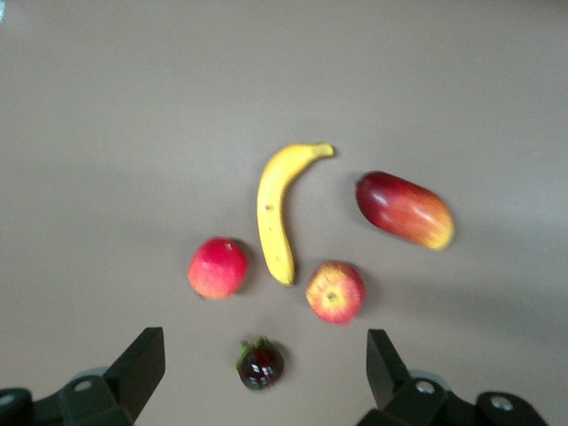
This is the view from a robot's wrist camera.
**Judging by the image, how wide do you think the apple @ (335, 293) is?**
approx. 6.7 centimeters

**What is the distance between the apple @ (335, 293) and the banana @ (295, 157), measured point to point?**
approx. 17.1 centimeters

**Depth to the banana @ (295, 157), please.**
approx. 42.9 centimeters

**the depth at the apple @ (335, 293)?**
approx. 39.7 centimeters

